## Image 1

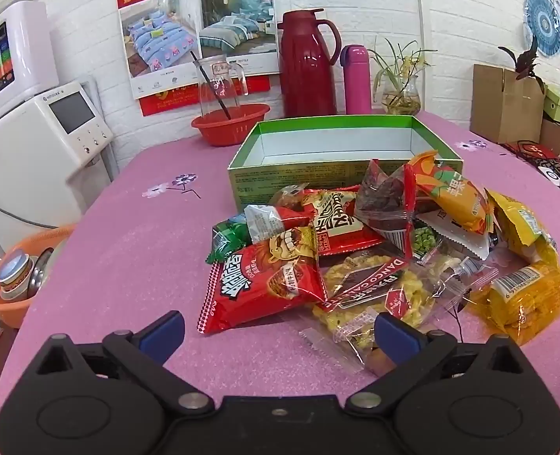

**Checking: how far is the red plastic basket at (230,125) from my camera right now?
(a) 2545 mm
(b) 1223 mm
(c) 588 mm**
(c) 588 mm

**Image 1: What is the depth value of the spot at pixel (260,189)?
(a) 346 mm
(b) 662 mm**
(a) 346 mm

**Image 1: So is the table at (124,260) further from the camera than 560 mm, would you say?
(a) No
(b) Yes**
(a) No

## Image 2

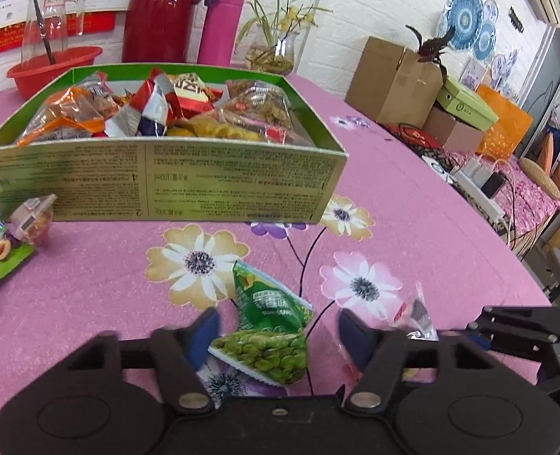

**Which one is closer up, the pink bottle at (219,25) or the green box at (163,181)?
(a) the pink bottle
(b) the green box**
(b) the green box

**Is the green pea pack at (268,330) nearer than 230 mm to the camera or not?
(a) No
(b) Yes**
(b) Yes

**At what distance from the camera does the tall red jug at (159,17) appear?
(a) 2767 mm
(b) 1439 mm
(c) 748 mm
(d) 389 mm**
(d) 389 mm

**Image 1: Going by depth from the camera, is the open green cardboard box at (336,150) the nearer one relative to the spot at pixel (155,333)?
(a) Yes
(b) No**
(b) No

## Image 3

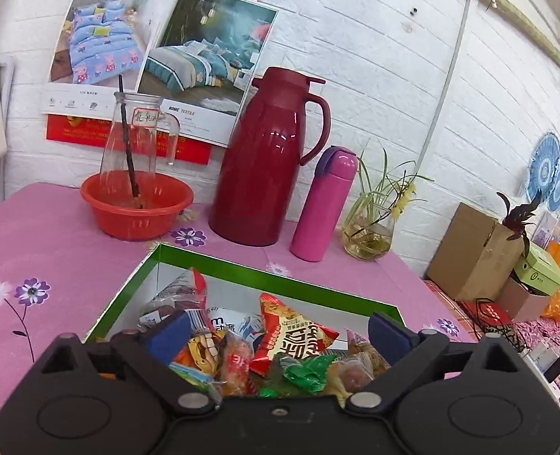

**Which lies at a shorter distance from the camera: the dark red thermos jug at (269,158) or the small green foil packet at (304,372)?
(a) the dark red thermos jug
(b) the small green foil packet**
(b) the small green foil packet

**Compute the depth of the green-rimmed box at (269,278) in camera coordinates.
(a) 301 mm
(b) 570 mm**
(a) 301 mm

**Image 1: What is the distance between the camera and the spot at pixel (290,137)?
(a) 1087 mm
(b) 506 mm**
(b) 506 mm

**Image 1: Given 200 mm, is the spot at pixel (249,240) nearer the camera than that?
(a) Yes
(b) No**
(b) No

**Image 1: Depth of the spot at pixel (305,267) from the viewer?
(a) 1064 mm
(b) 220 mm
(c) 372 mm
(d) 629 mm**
(b) 220 mm

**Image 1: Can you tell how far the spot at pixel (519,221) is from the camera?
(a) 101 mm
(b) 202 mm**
(b) 202 mm

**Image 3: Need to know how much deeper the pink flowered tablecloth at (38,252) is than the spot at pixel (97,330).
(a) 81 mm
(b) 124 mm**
(b) 124 mm

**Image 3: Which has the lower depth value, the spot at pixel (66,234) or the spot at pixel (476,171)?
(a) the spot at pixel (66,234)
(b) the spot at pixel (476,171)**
(a) the spot at pixel (66,234)

